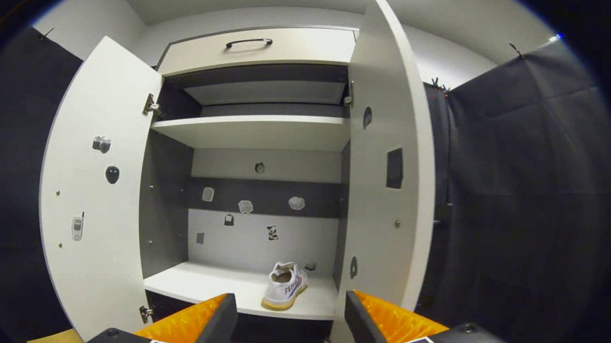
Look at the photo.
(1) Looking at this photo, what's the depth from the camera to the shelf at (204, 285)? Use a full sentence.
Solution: From the lens, the shelf at (204, 285) is about 0.457 meters away.
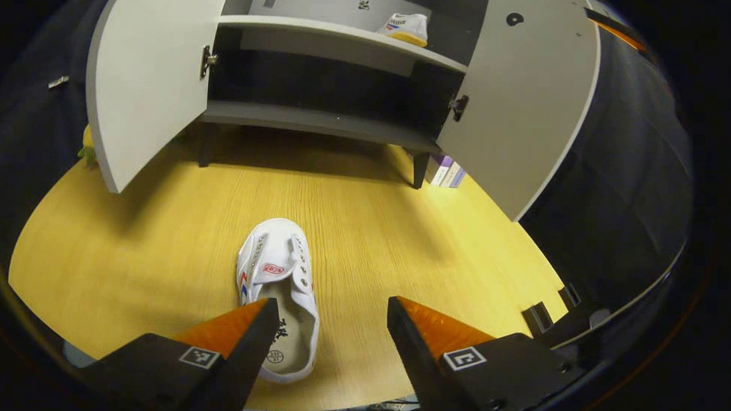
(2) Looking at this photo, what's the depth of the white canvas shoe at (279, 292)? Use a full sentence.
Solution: From the lens, the white canvas shoe at (279, 292) is about 0.221 meters away.
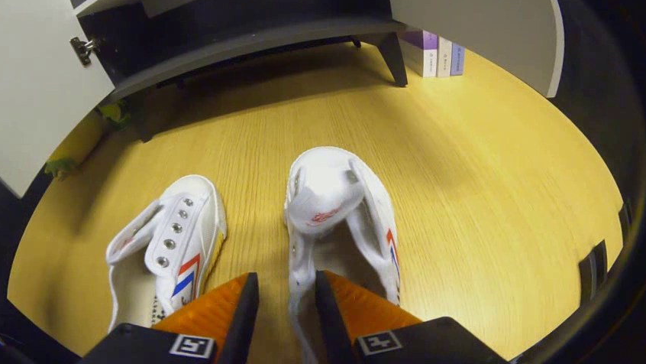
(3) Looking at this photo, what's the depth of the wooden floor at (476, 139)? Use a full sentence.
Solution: From the lens, the wooden floor at (476, 139) is about 0.275 meters away.
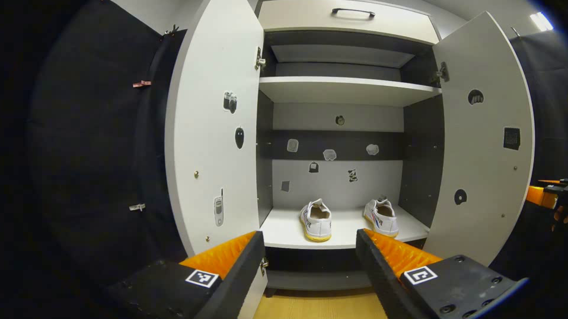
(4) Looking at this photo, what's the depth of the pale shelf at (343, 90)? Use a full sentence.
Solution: From the lens, the pale shelf at (343, 90) is about 0.474 meters away.
